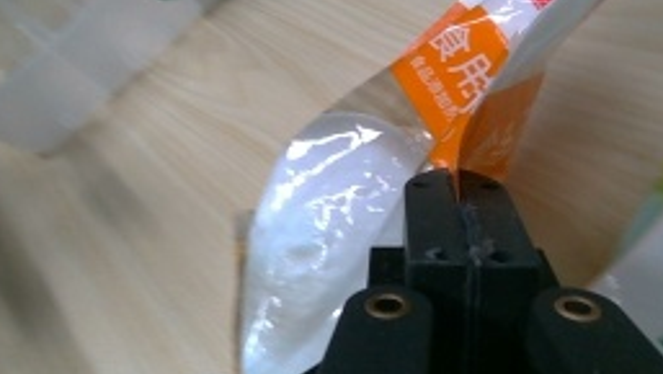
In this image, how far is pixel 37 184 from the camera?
1.121ft

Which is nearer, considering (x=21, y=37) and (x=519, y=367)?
(x=519, y=367)

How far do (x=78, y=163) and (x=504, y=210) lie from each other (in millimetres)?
299

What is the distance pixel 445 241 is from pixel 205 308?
0.17m

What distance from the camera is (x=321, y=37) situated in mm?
301

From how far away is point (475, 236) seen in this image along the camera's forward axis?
0.272 ft

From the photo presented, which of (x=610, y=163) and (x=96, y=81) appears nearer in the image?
(x=610, y=163)

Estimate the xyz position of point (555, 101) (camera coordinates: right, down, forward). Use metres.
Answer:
(0.089, -0.034, 0.214)

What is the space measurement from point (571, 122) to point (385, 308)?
0.16 meters

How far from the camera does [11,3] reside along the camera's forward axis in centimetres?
41.2

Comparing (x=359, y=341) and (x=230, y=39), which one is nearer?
(x=359, y=341)

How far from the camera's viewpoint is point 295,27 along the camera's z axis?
12.47 inches

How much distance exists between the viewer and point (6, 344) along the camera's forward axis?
0.28 m

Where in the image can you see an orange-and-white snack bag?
(468, 70)

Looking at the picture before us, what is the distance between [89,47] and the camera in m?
0.32

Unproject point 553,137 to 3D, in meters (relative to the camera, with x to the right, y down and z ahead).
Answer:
(0.085, -0.019, 0.205)

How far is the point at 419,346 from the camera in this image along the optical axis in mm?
63

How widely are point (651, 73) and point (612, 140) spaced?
0.03 m

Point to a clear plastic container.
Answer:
[3, 32]
